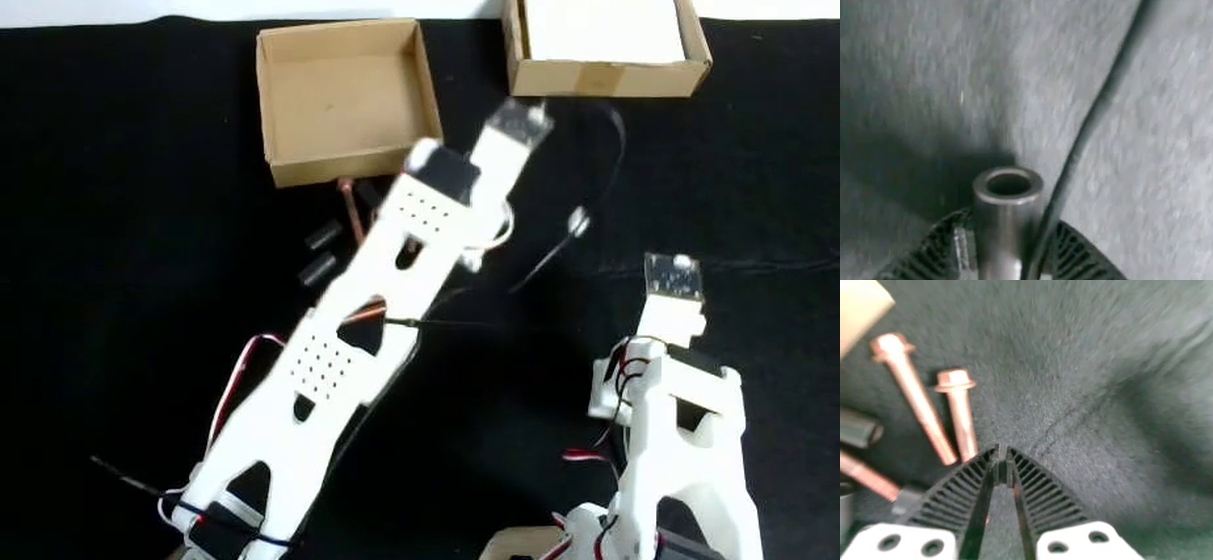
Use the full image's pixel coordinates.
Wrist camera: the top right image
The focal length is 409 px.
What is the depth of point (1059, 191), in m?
0.121
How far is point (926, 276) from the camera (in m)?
0.096
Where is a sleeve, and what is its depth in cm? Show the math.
Pixel: (1001, 254)
Endpoints: (976, 236), (1034, 236)
Size in pixels = 1034 - 976 = 58 px
Real size ≈ 1.6 cm
Distance = focal length * real size / size in pixels = 409 * 1.6 / 58 = 11.3 cm
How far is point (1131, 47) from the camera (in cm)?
11.7
